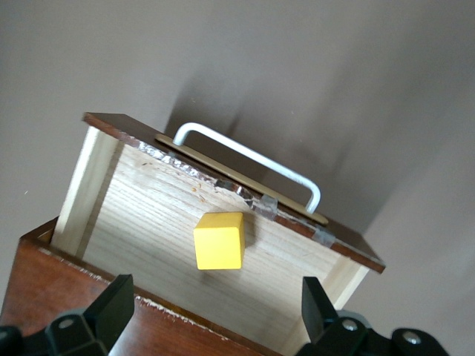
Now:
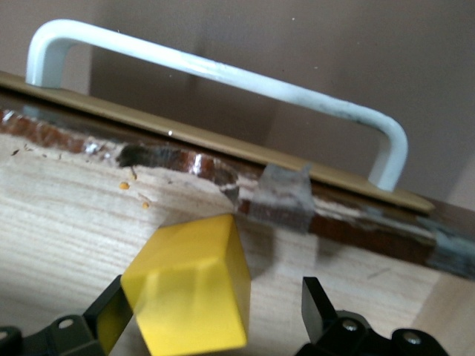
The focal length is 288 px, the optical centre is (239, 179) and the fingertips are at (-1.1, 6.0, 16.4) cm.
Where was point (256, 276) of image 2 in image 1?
[248, 246]
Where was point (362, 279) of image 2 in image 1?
[300, 256]
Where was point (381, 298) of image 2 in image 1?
[307, 268]
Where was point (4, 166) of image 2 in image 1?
[136, 169]
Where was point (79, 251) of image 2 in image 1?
[161, 218]
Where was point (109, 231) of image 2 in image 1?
[179, 210]
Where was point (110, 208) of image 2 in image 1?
[183, 199]
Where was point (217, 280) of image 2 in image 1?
[234, 236]
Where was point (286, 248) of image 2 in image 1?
[265, 234]
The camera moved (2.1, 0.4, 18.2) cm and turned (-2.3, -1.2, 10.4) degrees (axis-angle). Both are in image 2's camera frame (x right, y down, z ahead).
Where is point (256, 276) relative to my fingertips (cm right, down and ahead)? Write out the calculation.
Same point in image 1: (248, 246)
Lens distortion: small
Corrected for the turn = (248, 246) rotated by (2.3, 1.2, -10.4) degrees = (265, 231)
Disparity in y = 231 − 276 = -45 px
Pixels from centre = 231 − 179 = 52 px
Depth = (focal length × move down − pixels from centre × move ahead) / disparity = (288 × 0.4 − 52 × 18.2) / (-45) = (115.2 − 946.4) / (-45) = -831.2 / (-45) = 18.5 cm
Right of the camera = (x − centre x) × depth / focal length = (256 − 239) × 18.5 / 288 = 1.1 cm
Down from the camera = (y − centre y) × depth / focal length = (276 − 179) × 18.5 / 288 = 6.2 cm
Offset = (right, down, depth) − fingertips = (1.1, 6.2, 18.5) − (-1.1, 6.0, 16.4) = (2.2, 0.2, 2.1) cm
Would closing now pinch that exact spot? no
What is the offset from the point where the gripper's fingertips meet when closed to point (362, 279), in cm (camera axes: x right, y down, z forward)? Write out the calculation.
Same point in image 1: (300, 256)
Lens distortion: small
Corrected for the turn = (300, 256) rotated by (2.3, 1.2, -10.4) degrees = (318, 231)
Disparity in y = 231 − 279 = -48 px
Pixels from centre = 231 − 179 = 52 px
Depth = (focal length × move down − pixels from centre × move ahead) / disparity = (288 × 0.4 − 52 × 18.2) / (-48) = (115.2 − 946.4) / (-48) = -831.2 / (-48) = 17.3 cm
Right of the camera = (x − centre x) × depth / focal length = (362 − 239) × 17.3 / 288 = 7.4 cm
Down from the camera = (y − centre y) × depth / focal length = (279 − 179) × 17.3 / 288 = 6.0 cm
Offset = (right, down, depth) − fingertips = (7.4, 6.0, 17.3) − (-1.1, 6.0, 16.4) = (8.5, 0.0, 0.9) cm
Would closing now pinch that exact spot? no
